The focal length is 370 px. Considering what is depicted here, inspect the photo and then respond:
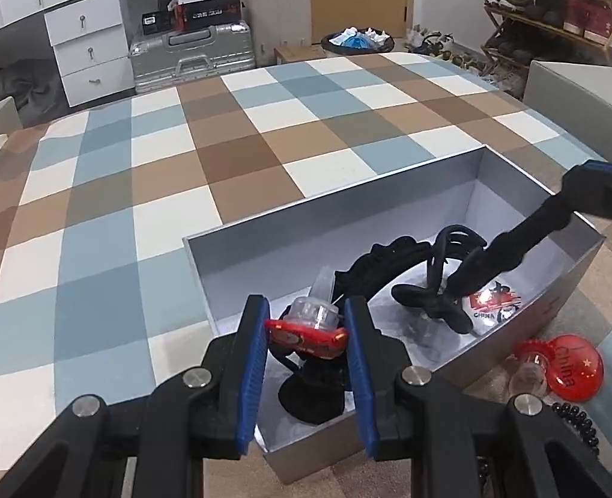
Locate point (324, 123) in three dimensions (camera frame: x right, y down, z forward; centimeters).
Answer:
(1.9, -12.3, 35.1)

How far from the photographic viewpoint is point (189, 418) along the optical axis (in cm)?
6.9

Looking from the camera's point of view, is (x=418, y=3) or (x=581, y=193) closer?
(x=581, y=193)

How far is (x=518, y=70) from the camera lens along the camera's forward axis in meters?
1.266

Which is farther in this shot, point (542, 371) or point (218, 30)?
point (218, 30)

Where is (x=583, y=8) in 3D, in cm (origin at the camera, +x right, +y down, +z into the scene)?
(102.8, -84.7, 84.5)

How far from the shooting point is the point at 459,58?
1.535m

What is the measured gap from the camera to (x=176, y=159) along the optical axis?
314mm

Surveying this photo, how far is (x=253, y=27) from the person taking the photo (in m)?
1.337

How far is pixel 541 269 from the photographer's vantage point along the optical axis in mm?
182

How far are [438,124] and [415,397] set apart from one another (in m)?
0.340

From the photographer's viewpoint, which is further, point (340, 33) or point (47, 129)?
point (340, 33)

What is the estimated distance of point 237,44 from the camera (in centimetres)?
120.8

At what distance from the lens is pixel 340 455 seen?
134mm

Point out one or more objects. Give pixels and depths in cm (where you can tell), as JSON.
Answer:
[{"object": "white desk", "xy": [66, 17], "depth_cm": 103.3}, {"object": "tablecloth", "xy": [114, 227], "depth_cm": 25.2}, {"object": "grey open box", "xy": [534, 179]}, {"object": "red round China badge", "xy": [570, 368], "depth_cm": 15.3}, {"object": "small red-and-white badge", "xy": [492, 305], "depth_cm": 18.6}]

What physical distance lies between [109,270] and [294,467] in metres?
0.175

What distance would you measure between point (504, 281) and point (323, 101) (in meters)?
0.284

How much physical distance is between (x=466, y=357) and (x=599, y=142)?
41.8 cm
